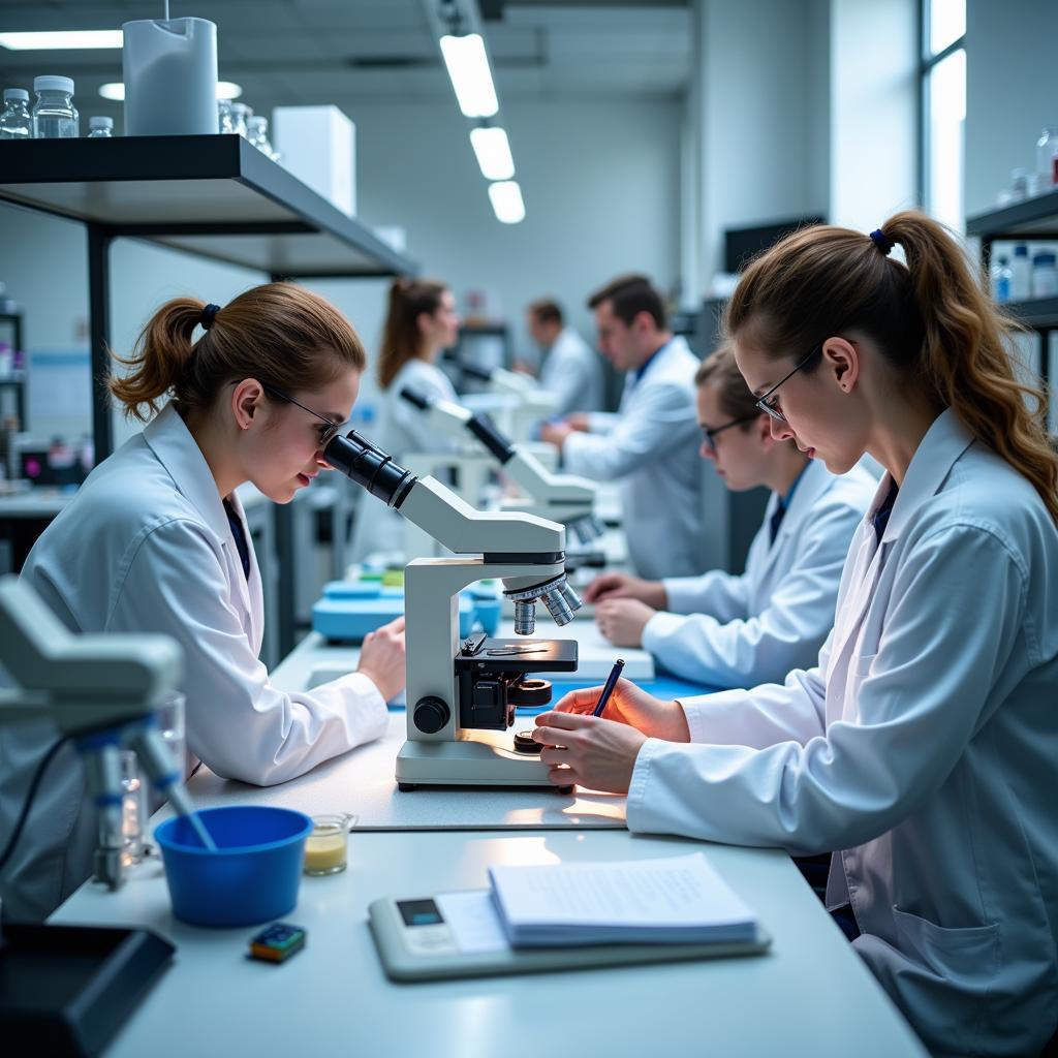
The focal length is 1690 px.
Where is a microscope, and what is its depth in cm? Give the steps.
Position in the image: (479, 662)
Opposite edges: (438, 481), (498, 783)
Apparent size = √((498 - 438)² + (783 - 481)²) = 308 px
Real size ≈ 32.8 cm
Depth = focal length × real size / apparent size = 1690 × 32.8 / 308 = 180.0 cm
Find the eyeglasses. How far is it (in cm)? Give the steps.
Position in the image: (321, 417)
Opposite edges: (262, 382), (335, 434)
Apparent size = √((335 - 262)² + (434 - 382)²) = 90 px
Real size ≈ 10.1 cm
Depth = focal length × real size / apparent size = 1690 × 10.1 / 90 = 189.7 cm
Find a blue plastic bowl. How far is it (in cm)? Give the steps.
Position in the image: (235, 865)
Opposite edges: (166, 881), (304, 847)
Apparent size = √((304 - 166)² + (881 - 847)²) = 142 px
Real size ≈ 12.4 cm
Depth = focal length × real size / apparent size = 1690 × 12.4 / 142 = 147.6 cm
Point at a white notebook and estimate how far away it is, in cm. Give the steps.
Position in the image: (620, 904)
Opposite edges: (493, 901), (755, 916)
Apparent size = √((755 - 493)² + (916 - 901)²) = 262 px
Real size ≈ 22.8 cm
Depth = focal length × real size / apparent size = 1690 × 22.8 / 262 = 147.1 cm
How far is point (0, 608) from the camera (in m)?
1.229
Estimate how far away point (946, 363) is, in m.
1.687
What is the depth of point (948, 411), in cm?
170.7
